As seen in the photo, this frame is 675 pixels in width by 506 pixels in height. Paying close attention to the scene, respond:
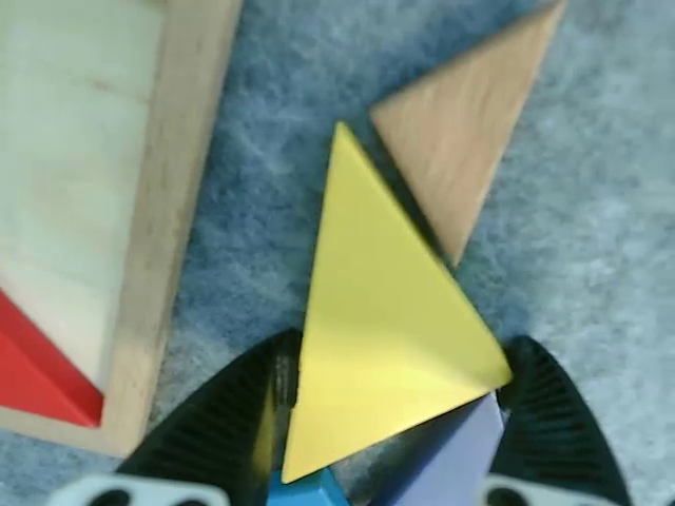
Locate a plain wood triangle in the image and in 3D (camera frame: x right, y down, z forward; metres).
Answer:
[464,127], at (0.019, -0.021, 0.080)

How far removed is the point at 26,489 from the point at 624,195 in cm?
18.0

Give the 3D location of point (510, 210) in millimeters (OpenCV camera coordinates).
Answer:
(33, -9, 97)

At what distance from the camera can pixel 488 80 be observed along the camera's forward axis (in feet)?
0.250

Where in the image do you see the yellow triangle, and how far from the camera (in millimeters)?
(385, 317), 98 millimeters

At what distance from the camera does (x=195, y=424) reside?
87 millimetres

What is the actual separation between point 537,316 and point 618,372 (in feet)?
0.092

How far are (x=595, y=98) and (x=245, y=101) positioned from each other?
0.063 meters

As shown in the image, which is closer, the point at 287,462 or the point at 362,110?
the point at 362,110

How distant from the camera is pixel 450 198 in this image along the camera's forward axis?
8.6 cm

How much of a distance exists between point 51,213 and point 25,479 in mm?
94

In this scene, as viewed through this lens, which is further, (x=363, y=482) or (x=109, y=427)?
(x=363, y=482)

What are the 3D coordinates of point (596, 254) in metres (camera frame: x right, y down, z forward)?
(0.052, 0.000, 0.101)

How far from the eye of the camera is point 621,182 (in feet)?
0.305

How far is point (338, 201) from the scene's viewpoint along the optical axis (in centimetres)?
8.8

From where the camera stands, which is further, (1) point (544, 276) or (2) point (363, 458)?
(2) point (363, 458)

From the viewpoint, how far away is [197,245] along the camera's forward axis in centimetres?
10.2

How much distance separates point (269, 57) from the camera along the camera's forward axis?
0.084 meters

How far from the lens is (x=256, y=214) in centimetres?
9.8
